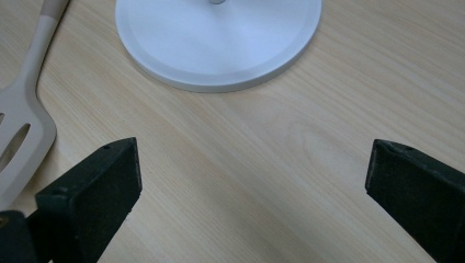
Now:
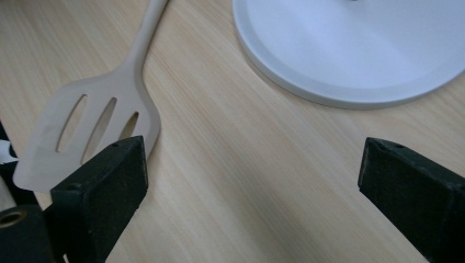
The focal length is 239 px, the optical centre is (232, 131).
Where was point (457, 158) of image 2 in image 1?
[309, 118]
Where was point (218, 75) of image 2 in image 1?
[109, 81]
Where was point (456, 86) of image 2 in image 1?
[305, 62]
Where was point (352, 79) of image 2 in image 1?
[220, 67]
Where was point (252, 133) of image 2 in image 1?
[141, 126]
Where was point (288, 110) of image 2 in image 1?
[172, 101]
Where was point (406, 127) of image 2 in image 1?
[269, 100]
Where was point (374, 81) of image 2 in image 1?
[237, 66]
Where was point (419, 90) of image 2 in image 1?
[272, 68]
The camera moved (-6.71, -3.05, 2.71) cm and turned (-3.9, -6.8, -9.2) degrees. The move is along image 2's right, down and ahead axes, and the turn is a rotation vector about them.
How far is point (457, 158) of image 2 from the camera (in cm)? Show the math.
Same point in image 1: (309, 118)
Lens distortion: small
With the camera's turn undone = (309, 118) rotated by (3.9, 6.8, 9.2) degrees = (345, 116)
Shift in x = 345 - 457 = -112 px
Pixels from centre = 345 - 232 = 113 px
Depth = (focal length * move right - pixels from centre * move ahead) / shift = (239 * (-6.71) - 113 * 2.71) / (-112) = (-1603.69 - 306.23) / (-112) = -1909.92 / (-112) = 17.1 cm
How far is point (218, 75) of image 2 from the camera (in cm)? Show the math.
Same point in image 1: (109, 81)
Lens distortion: small
With the camera's turn undone = (109, 81) rotated by (3.9, 6.8, 9.2) degrees = (151, 50)
Shift in x = 151 - 218 = -67 px
Pixels from centre = 151 - 232 = -81 px
Depth = (focal length * move right - pixels from centre * move ahead) / shift = (239 * (-6.71) - (-81) * 2.71) / (-67) = (-1603.69 - (-219.51)) / (-67) = -1384.18 / (-67) = 20.7 cm
